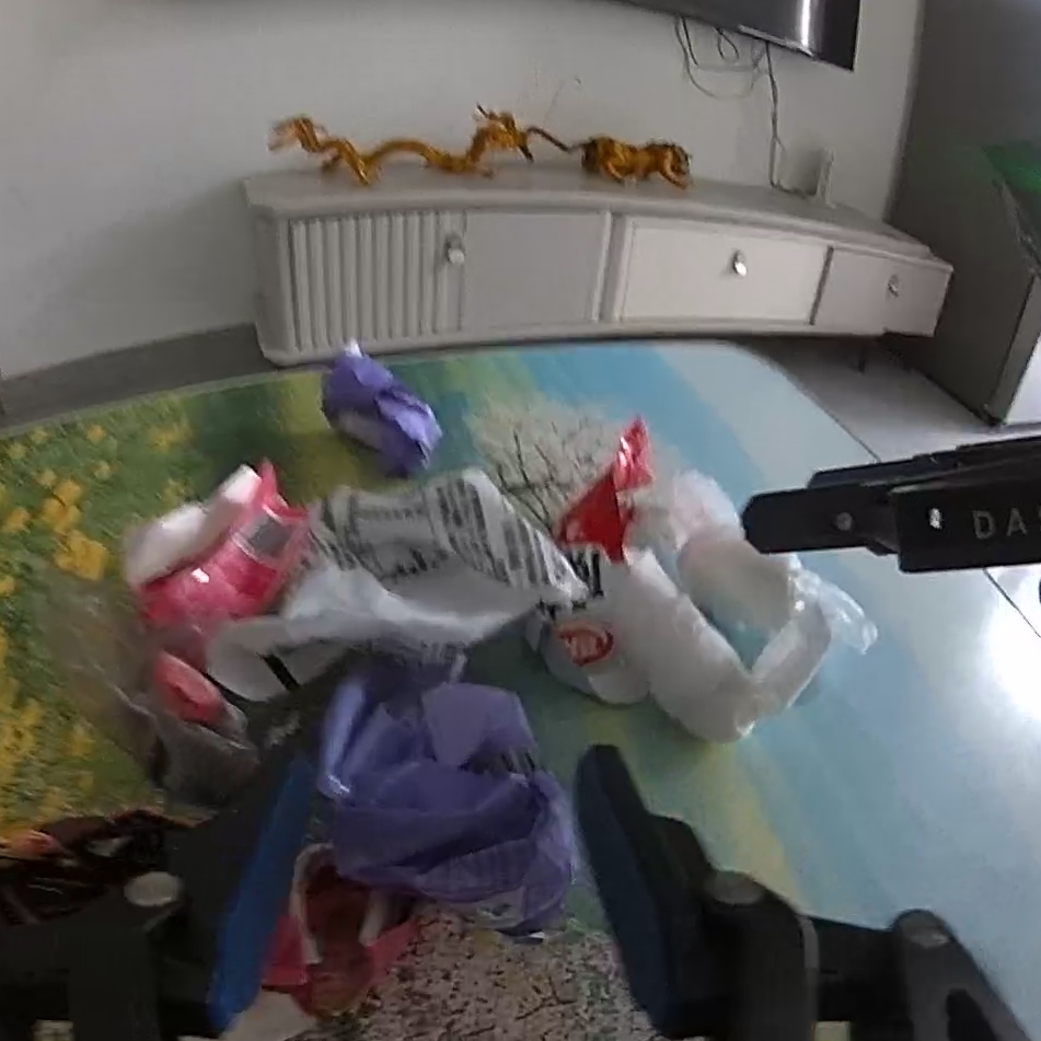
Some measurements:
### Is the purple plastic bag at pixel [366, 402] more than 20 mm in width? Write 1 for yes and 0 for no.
1

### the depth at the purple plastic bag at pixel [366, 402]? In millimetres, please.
275

